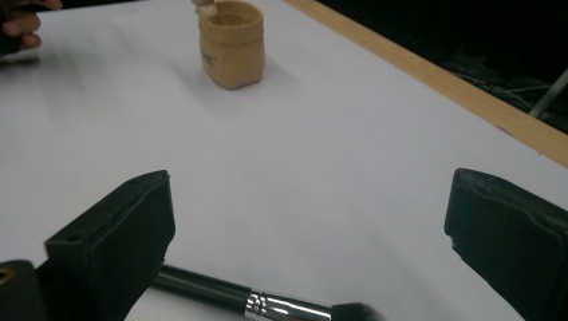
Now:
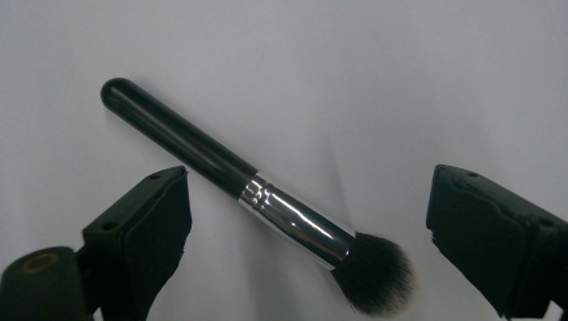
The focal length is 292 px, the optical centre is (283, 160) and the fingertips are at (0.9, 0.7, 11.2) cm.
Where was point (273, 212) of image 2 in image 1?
[270, 311]
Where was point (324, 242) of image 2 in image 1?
[311, 318]
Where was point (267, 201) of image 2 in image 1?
[264, 304]
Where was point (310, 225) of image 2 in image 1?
[297, 309]
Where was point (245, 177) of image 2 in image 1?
[245, 294]
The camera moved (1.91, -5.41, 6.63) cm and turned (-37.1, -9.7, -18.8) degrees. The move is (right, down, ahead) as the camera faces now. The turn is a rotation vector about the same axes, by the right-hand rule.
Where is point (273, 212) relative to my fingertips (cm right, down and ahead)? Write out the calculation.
In image 1: (270, 311)
Lens distortion: small
Without the rotation = (270, 311) rotated by (37.1, 9.7, 18.8) degrees = (306, 110)
Shift in y = 110 - 212 = -102 px
Pixels from centre = 110 - 160 = -50 px
Depth = (focal length * move down - pixels from centre * move ahead) / shift = (292 * (-5.41) - (-50) * 6.63) / (-102) = (-1579.72 - (-331.5)) / (-102) = -1248.22 / (-102) = 12.2 cm
Right of the camera = (x - centre x) * depth / focal length = (273 - 283) * 12.2 / 292 = -0.4 cm
Down from the camera = (y - centre y) * depth / focal length = (212 - 160) * 12.2 / 292 = 2.2 cm
From the fingertips = (right, down, depth) - fingertips = (-0.4, 2.2, 12.2) - (0.9, 0.7, 11.2) = (-1.3, 1.5, 1.0) cm
If I closed now, would that point be between the fingertips? no
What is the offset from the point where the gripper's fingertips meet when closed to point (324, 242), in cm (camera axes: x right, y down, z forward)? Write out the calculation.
In image 1: (311, 318)
Lens distortion: small
Without the rotation = (311, 318) rotated by (37.1, 9.7, 18.8) degrees = (339, 127)
Shift in y = 127 - 242 = -115 px
Pixels from centre = 127 - 160 = -33 px
Depth = (focal length * move down - pixels from centre * move ahead) / shift = (292 * (-5.41) - (-33) * 6.63) / (-115) = (-1579.72 - (-218.79)) / (-115) = -1360.93 / (-115) = 11.8 cm
Right of the camera = (x - centre x) * depth / focal length = (324 - 283) * 11.8 / 292 = 1.7 cm
Down from the camera = (y - centre y) * depth / focal length = (242 - 160) * 11.8 / 292 = 3.3 cm
From the fingertips = (right, down, depth) - fingertips = (1.7, 3.3, 11.8) - (0.9, 0.7, 11.2) = (0.8, 2.6, 0.6) cm
If I closed now, would that point be between the fingertips? no
